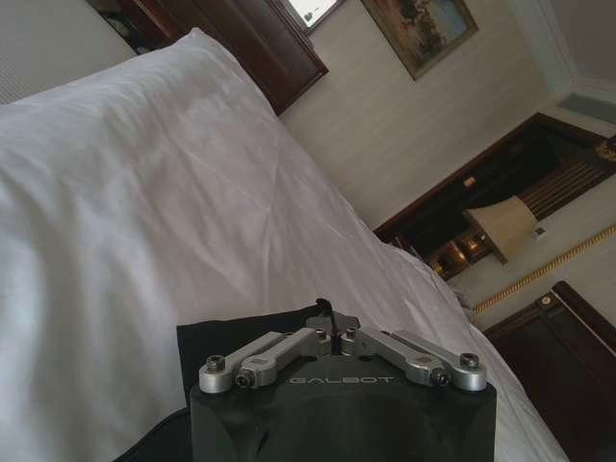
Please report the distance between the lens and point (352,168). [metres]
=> 3.536
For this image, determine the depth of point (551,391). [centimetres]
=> 181.9
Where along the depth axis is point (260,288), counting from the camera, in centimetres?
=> 46.2
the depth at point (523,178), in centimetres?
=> 347.7
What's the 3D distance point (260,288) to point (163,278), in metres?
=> 0.138
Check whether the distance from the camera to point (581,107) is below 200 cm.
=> no
